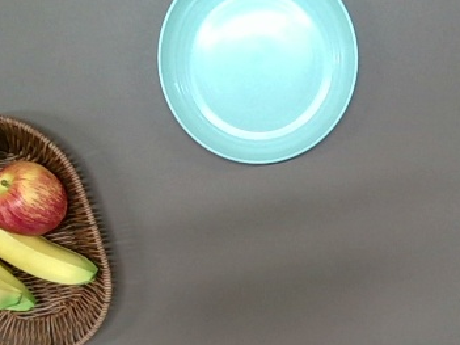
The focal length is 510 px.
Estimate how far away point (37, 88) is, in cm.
52.5
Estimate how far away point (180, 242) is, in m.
0.58
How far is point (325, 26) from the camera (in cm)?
50.4
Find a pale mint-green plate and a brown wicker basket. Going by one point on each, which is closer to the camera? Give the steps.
Pale mint-green plate: pixel (258, 58), depth ≈ 51.6 cm
Brown wicker basket: pixel (43, 327), depth ≈ 58.9 cm
Depths: 51.6 < 58.9
Closer to the camera: pale mint-green plate
